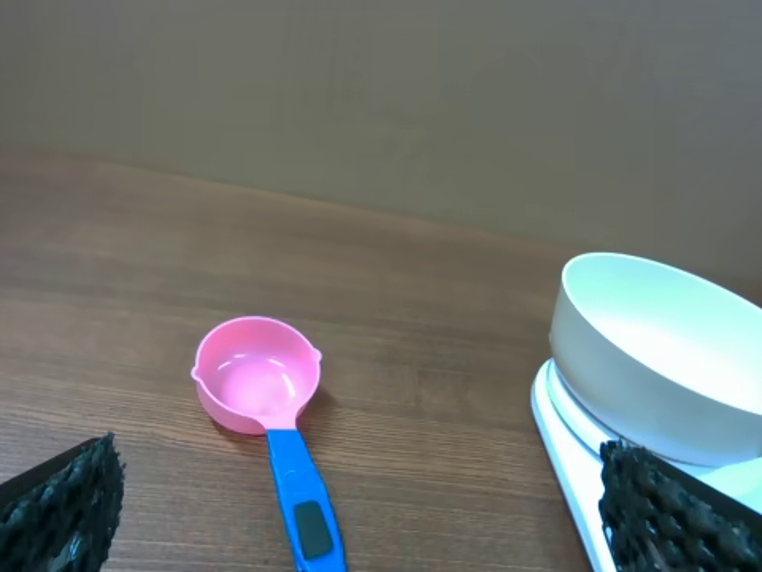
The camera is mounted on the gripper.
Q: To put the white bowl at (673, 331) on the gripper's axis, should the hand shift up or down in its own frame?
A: down
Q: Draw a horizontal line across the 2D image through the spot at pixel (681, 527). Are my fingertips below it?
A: no
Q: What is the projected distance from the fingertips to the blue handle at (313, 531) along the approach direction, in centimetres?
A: 10.0
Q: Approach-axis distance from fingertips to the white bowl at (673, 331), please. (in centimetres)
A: 26.8
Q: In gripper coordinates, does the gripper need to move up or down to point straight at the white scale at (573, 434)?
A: down
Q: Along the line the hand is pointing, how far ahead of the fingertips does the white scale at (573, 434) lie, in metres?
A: 0.183
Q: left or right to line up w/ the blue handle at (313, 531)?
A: left
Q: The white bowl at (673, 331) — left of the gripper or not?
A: no
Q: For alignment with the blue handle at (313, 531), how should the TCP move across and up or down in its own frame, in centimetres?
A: left by 2.8 / down by 14.3
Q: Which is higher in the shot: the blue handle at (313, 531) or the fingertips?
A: the fingertips
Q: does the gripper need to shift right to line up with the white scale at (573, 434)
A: yes
